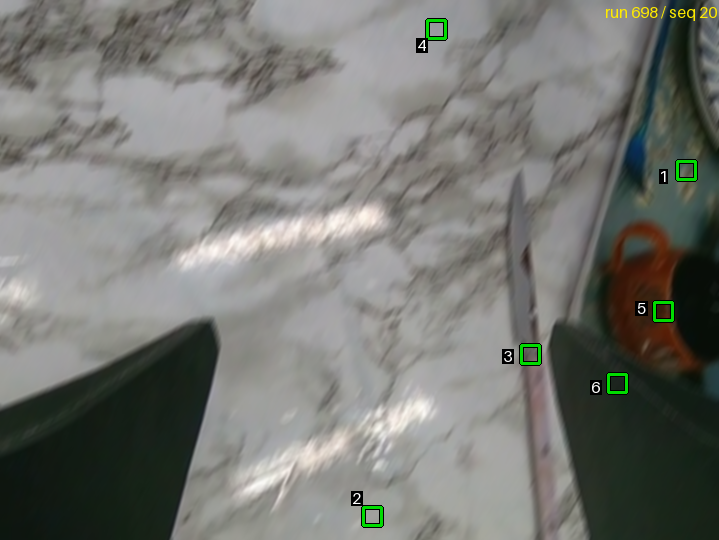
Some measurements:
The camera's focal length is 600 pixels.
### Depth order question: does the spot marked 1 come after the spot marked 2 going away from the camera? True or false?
True.

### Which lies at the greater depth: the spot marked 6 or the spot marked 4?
spot marked 4

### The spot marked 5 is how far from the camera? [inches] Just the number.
13.7

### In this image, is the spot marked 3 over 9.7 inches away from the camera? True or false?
True.

